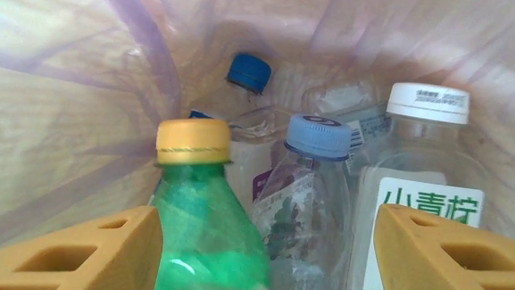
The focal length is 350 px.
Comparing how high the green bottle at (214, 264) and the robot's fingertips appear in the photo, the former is lower.
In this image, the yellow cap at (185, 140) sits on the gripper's left.
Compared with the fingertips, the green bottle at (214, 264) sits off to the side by 18 millimeters left.
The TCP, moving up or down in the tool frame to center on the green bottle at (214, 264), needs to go 31 millimeters down.
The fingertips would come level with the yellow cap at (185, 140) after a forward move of 39 millimeters.
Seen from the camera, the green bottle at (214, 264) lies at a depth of 117 millimeters.
